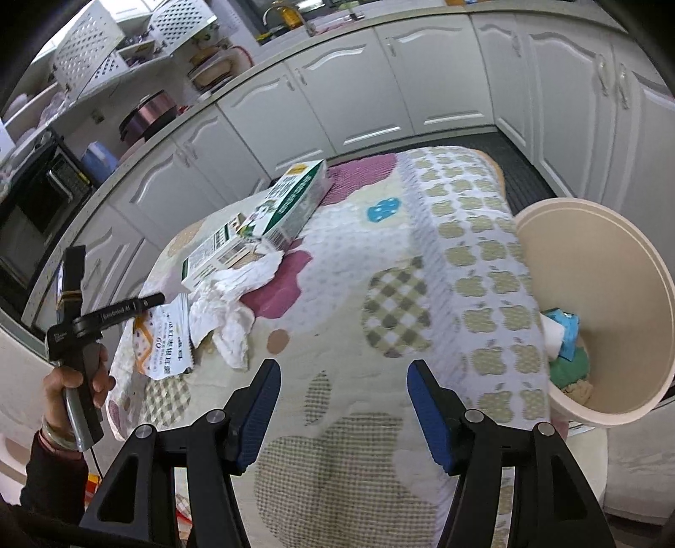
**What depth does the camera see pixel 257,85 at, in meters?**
I'd estimate 0.94 m.

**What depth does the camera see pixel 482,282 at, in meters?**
I'd estimate 0.15 m.

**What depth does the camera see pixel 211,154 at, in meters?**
I'd estimate 1.02 m.

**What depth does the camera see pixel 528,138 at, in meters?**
I'd estimate 0.68 m.

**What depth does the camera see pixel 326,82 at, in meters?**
I'd estimate 0.94 m.

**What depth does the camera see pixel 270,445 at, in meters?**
I'd estimate 0.15 m.

